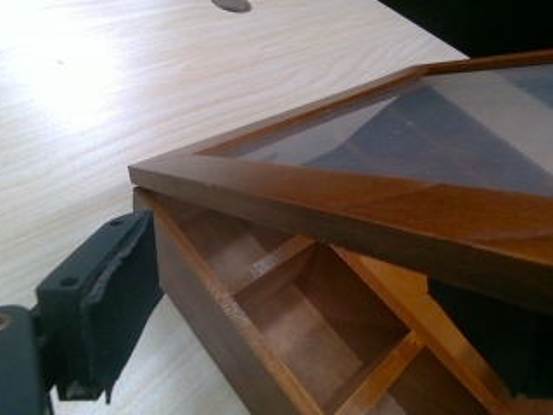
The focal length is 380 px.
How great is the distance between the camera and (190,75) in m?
0.33

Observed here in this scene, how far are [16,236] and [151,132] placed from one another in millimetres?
114

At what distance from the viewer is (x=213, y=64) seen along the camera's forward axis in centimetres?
34.8

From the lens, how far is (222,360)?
0.17 m

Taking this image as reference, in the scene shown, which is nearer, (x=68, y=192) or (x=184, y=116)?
(x=68, y=192)

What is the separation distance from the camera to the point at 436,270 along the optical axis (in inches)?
2.58

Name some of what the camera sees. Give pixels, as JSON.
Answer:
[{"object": "wall", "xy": [206, 306]}, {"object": "lid", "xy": [375, 203]}]

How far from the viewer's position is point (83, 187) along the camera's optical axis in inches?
8.89

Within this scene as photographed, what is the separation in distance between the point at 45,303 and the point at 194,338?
5.26 inches

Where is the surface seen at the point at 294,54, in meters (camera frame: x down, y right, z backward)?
(-0.162, 0.019, -0.399)

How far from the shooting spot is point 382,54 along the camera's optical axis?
1.502 feet

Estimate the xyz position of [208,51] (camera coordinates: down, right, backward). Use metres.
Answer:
(-0.151, -0.066, -0.359)

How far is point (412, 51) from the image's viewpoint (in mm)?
489

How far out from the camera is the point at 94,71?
296 millimetres

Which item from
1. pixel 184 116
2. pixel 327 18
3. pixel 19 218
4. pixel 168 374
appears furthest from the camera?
pixel 327 18

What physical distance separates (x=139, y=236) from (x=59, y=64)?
281mm

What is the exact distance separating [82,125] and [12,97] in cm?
5.4
